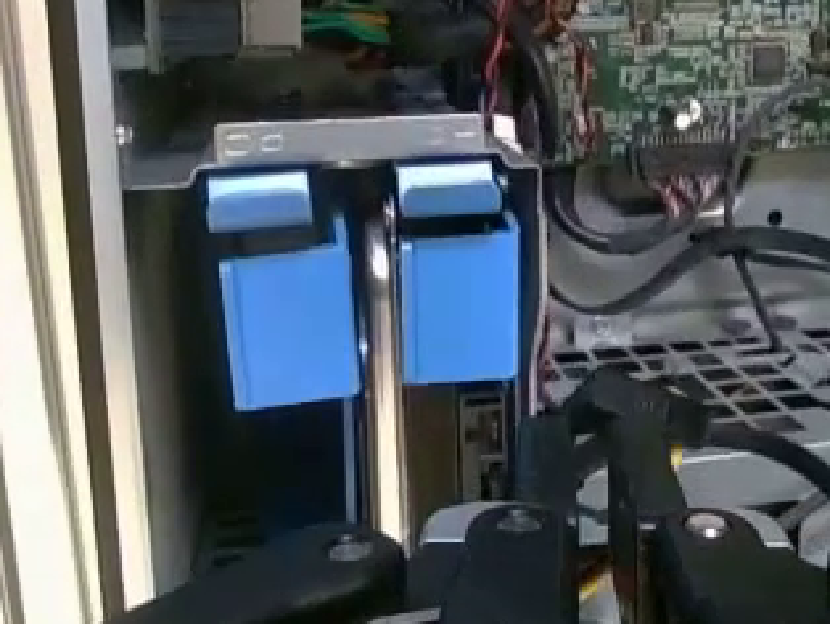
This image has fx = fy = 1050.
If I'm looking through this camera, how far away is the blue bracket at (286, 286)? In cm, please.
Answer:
17.3 cm
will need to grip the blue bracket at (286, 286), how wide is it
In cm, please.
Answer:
2.1 cm
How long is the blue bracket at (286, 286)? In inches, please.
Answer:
1.6 in
